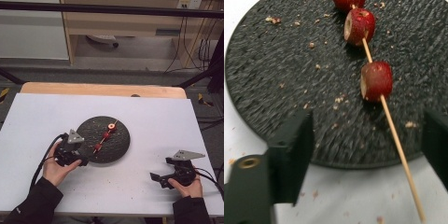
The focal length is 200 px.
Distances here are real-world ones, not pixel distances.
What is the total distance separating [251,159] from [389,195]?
0.10 metres

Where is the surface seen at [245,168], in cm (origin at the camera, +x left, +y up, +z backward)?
(2.8, -1.7, -6.4)

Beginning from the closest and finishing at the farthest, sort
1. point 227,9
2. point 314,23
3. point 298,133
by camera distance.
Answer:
point 298,133
point 314,23
point 227,9

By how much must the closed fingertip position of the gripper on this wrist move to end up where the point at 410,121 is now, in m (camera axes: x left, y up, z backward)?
(-0.037, 0.001, -0.028)

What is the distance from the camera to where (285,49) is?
180 millimetres

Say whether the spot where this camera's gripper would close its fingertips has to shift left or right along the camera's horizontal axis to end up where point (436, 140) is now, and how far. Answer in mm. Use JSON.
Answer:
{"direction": "right", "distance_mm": 28}

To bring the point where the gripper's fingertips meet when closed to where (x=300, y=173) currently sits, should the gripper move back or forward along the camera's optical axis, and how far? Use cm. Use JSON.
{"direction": "back", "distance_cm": 3.4}

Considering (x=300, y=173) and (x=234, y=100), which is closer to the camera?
(x=300, y=173)

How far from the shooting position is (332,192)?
137 mm

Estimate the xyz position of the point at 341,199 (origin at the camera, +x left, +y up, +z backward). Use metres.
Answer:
(-0.004, -0.058, -0.135)

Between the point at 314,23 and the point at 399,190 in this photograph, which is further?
the point at 314,23

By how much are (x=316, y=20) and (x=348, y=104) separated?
97 mm

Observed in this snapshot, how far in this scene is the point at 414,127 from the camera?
13.8cm

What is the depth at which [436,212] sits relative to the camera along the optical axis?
129 mm

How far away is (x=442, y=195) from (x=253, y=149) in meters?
0.14

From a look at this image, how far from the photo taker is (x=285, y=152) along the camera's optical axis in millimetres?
67

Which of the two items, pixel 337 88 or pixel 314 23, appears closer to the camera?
pixel 337 88

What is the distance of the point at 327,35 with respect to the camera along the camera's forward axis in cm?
19.0

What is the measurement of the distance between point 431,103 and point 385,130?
4.1 cm

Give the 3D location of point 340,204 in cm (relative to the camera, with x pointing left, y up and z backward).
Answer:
(-0.3, -6.1, -13.4)

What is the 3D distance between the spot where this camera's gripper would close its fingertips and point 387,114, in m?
0.03

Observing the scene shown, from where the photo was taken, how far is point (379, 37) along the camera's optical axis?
0.19 metres

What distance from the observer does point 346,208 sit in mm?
132

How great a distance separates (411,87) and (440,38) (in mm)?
58

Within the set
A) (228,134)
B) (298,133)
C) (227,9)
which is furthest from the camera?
(227,9)

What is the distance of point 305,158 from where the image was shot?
0.09 meters

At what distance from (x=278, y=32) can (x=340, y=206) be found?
0.16m
